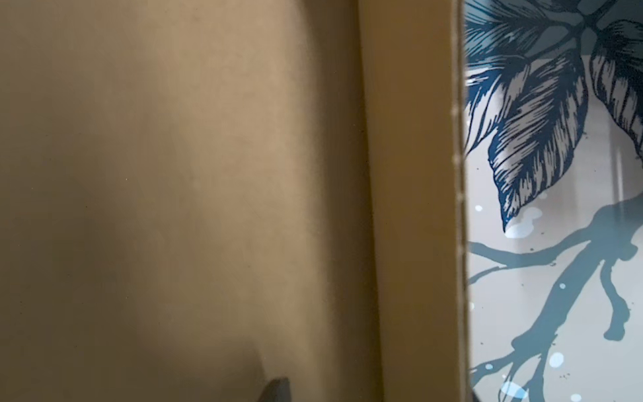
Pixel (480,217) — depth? It's roughly 476 mm from the lens.
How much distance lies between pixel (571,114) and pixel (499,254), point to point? Straight line: 161 mm.
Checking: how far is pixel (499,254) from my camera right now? 485 mm.
